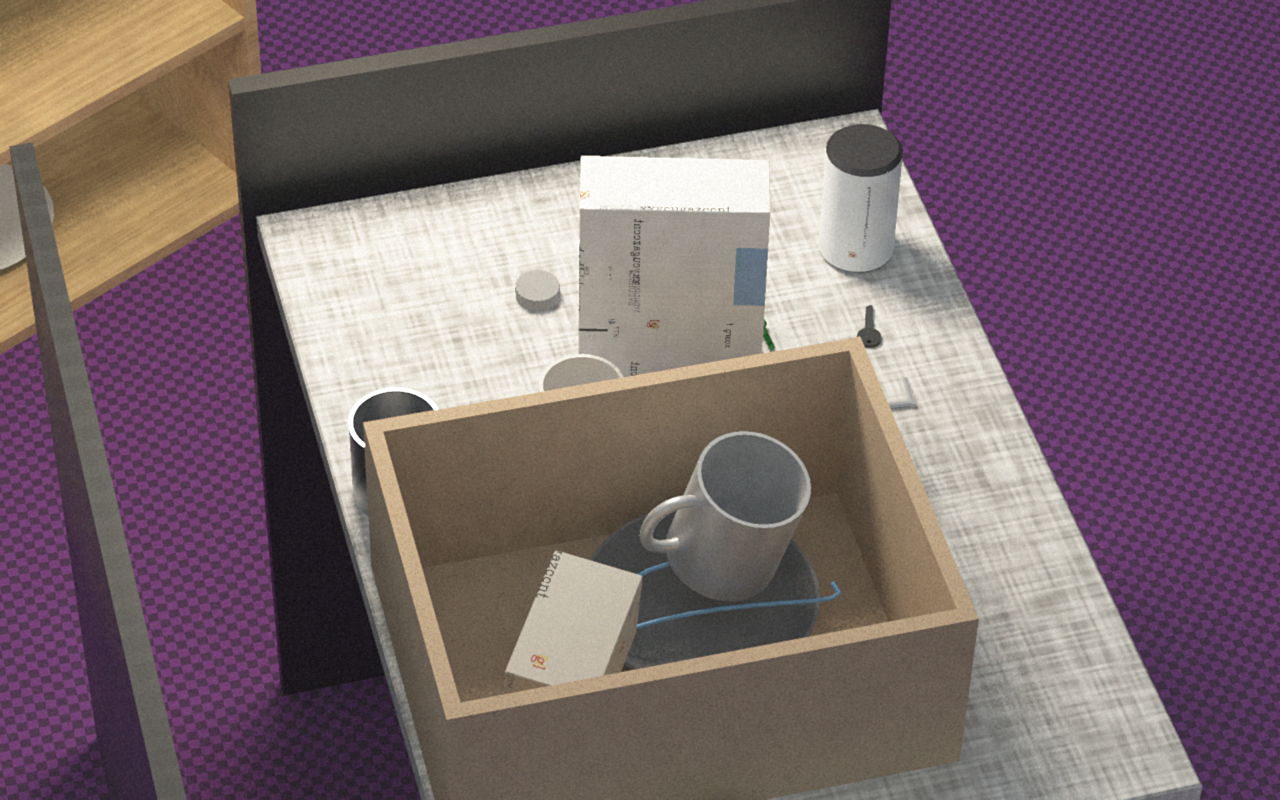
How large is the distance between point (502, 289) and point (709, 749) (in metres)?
0.591

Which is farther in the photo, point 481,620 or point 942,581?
point 481,620

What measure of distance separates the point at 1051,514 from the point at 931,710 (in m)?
0.298

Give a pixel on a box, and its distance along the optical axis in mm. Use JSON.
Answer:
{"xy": [672, 260], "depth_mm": 2891}

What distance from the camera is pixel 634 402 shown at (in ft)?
9.169

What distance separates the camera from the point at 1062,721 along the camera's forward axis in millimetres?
2778

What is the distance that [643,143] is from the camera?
3.244 metres

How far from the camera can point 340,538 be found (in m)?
3.515

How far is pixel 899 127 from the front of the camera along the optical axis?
14.046ft

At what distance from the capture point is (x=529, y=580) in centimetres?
286.4

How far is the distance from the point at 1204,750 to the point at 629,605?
3.709 feet

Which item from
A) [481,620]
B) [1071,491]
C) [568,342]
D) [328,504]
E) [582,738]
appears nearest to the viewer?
[582,738]

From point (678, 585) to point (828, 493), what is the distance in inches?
6.38

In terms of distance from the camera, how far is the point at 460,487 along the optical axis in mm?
2814

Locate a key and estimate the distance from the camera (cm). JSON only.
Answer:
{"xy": [869, 332], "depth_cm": 306.4}

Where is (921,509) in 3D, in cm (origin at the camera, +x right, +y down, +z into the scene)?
(21.3, 8.3, 270.0)

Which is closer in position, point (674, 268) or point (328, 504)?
point (674, 268)

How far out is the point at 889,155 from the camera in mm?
3044

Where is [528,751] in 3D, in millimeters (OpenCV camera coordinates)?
(-81, 256, 2603)
